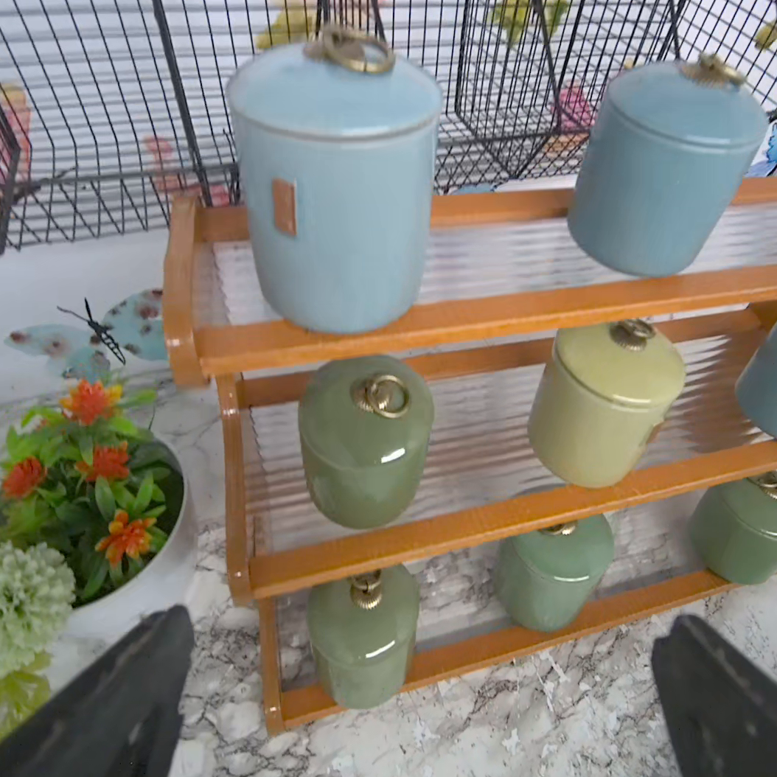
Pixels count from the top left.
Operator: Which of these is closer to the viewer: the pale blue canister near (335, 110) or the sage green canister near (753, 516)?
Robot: pale blue canister
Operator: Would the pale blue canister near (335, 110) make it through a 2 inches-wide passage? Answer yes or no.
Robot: no
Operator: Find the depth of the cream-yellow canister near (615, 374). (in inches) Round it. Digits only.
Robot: 11
